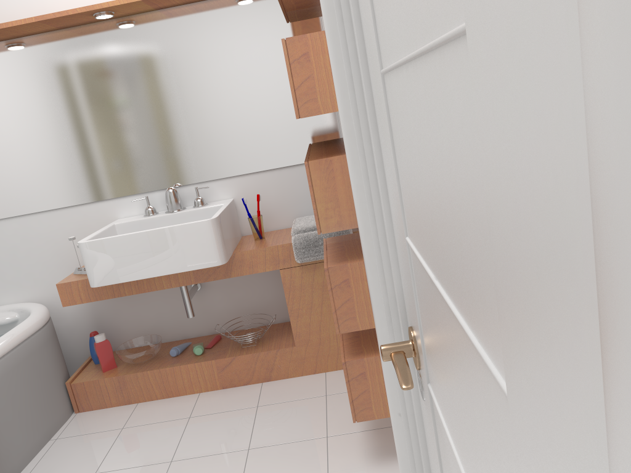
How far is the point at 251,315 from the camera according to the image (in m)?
3.13

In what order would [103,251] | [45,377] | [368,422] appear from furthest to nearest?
[45,377]
[103,251]
[368,422]

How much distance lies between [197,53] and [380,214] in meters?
2.23

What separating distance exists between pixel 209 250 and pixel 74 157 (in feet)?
3.42

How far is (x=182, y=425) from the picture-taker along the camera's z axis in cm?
256

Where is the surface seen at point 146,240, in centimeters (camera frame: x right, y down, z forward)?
(-76, 2, 246)

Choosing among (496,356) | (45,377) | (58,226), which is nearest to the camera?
(496,356)

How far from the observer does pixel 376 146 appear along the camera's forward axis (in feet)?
2.66

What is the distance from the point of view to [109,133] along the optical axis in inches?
114

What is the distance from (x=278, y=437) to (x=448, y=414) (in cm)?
186

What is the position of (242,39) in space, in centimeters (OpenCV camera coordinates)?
(-37, -100, 277)

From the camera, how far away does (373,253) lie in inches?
36.5

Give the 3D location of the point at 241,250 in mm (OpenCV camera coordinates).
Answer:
(-361, 71, 2678)

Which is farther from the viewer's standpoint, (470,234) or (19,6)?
(19,6)

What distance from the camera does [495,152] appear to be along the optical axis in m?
0.26

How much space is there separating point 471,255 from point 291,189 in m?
2.62

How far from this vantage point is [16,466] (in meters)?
2.40

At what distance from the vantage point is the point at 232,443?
2.35 meters

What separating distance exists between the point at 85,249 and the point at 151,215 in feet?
1.57

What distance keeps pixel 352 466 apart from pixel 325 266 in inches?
31.4

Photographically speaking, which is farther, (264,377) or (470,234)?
(264,377)

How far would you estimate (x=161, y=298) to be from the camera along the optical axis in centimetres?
311

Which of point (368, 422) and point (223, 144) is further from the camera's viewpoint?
point (223, 144)
